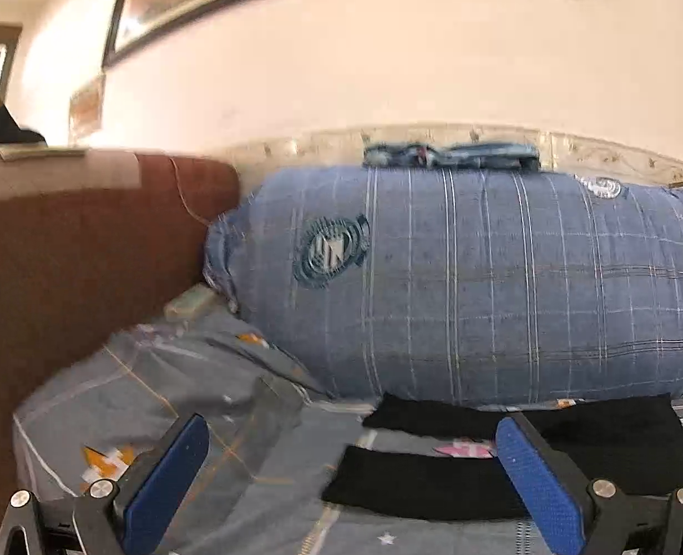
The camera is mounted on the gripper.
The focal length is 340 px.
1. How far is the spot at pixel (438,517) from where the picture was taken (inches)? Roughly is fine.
That's 12 in.
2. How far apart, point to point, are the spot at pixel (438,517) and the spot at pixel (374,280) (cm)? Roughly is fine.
roughly 43 cm
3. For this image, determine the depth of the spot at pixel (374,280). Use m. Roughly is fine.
0.64 m.
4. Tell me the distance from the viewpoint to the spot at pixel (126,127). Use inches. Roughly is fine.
About 44 in from the camera.
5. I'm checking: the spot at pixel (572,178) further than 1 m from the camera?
No.
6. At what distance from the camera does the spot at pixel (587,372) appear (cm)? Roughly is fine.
Approximately 51 cm.
